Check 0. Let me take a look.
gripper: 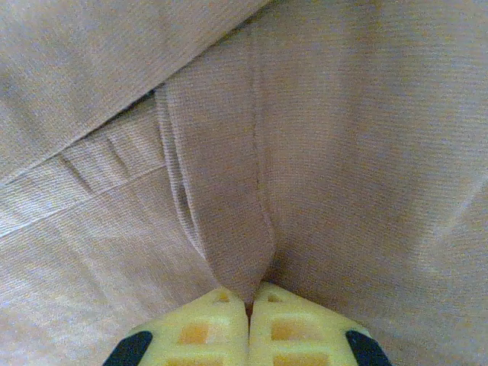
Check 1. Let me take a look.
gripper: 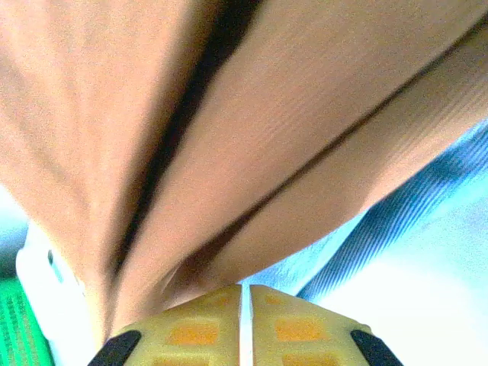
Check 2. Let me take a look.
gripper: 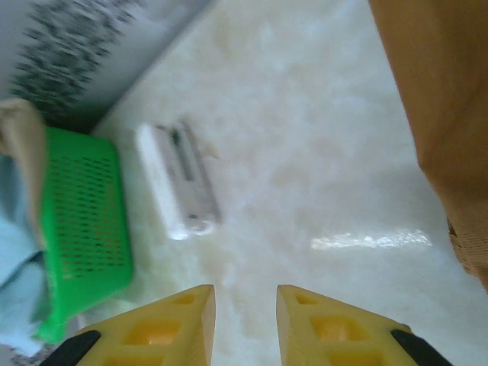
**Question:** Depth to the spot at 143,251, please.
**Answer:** 361mm

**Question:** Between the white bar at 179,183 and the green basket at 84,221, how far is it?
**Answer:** 161mm

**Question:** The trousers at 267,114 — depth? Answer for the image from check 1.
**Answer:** 75mm

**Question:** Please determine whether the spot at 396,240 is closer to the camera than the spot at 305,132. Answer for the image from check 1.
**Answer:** no

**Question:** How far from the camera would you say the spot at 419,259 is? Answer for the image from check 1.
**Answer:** 105mm

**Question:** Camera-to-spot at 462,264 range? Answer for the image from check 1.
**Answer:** 97mm

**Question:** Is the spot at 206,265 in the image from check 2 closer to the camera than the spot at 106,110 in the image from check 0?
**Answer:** no

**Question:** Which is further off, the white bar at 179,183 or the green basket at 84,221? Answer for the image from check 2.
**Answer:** the green basket

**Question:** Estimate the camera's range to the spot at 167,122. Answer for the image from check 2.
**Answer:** 300mm

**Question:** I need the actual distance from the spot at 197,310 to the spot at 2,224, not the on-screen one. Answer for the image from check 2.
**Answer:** 355mm

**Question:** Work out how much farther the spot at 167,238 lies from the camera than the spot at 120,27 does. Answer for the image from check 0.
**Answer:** 21mm

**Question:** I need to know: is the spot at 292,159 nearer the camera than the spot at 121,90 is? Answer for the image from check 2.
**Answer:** yes

